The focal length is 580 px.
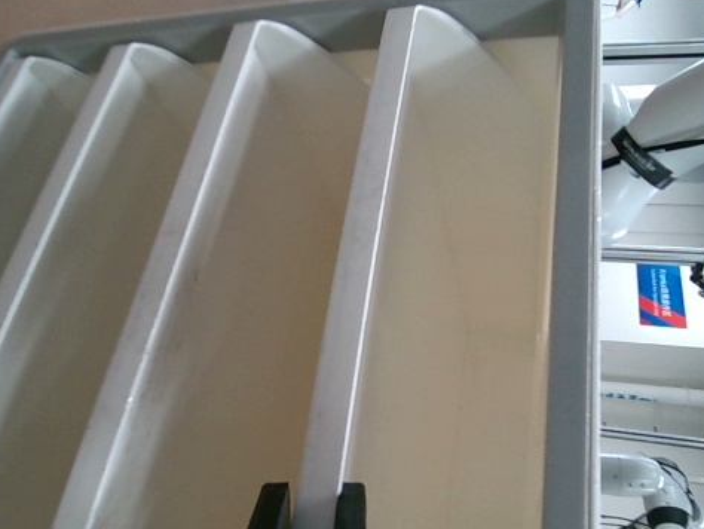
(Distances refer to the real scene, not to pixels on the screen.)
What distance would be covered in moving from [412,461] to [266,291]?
86 mm

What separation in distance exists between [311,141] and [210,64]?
6.6cm

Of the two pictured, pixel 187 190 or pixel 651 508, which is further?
pixel 651 508

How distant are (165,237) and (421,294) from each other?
0.10 meters

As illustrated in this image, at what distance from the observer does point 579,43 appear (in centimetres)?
21.2

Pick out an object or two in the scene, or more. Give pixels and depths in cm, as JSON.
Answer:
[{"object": "uppermost drawer", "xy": [367, 277], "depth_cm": 18.0}]

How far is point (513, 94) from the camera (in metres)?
0.23

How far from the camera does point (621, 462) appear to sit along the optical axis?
145.5 centimetres

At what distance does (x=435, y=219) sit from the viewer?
0.24 meters

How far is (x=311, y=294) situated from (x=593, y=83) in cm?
12.8

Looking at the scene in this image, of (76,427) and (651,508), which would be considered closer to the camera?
(76,427)

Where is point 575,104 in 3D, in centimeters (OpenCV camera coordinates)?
(7.6, -5.4, 19.9)

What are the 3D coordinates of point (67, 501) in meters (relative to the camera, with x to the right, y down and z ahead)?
(-0.083, 0.069, 0.163)

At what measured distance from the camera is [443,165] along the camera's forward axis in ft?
0.79

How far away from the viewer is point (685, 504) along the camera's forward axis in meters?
1.42

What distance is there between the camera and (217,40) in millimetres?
269

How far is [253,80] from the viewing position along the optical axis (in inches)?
9.61

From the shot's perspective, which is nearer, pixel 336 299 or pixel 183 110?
pixel 336 299
